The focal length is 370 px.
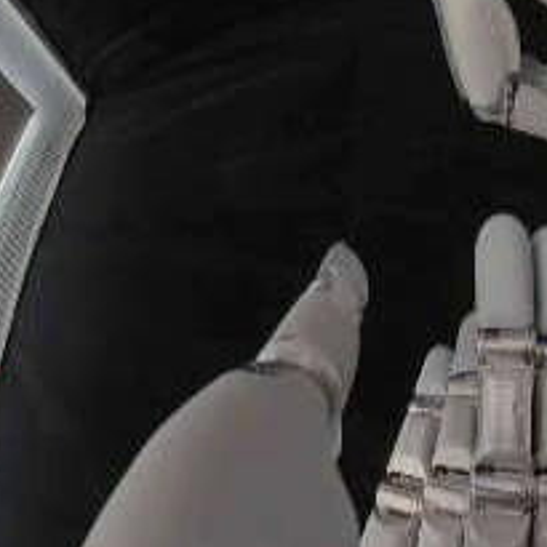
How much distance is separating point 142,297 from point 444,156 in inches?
29.16

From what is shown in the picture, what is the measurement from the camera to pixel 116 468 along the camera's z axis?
68.7 cm

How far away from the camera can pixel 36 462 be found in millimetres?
761

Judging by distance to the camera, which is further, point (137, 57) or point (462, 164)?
point (137, 57)

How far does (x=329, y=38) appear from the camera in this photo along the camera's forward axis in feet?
3.754

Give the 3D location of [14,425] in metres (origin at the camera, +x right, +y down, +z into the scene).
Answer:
(-0.732, 0.278, 0.842)

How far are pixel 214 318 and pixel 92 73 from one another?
1271 millimetres

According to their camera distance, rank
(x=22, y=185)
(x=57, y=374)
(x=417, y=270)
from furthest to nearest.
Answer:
(x=22, y=185) > (x=57, y=374) > (x=417, y=270)

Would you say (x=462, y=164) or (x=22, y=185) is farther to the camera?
(x=22, y=185)

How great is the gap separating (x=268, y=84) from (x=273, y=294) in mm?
640

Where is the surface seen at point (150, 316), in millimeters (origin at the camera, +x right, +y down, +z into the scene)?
(-288, 70, 841)

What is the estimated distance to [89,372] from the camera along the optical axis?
32.68 inches

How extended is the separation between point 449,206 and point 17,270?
4.186ft

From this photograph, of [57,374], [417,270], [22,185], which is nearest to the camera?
[417,270]

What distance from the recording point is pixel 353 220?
0.758 metres

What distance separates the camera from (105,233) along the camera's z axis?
3.467 ft

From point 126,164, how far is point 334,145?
2.311 ft

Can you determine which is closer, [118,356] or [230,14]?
[118,356]

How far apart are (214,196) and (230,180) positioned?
5.3 centimetres

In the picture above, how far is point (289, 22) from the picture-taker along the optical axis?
129.0 cm

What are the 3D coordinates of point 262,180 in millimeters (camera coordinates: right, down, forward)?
(-28, -188, 925)

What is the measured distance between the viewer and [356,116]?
91.1cm

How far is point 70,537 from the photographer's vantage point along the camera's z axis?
2.112 ft
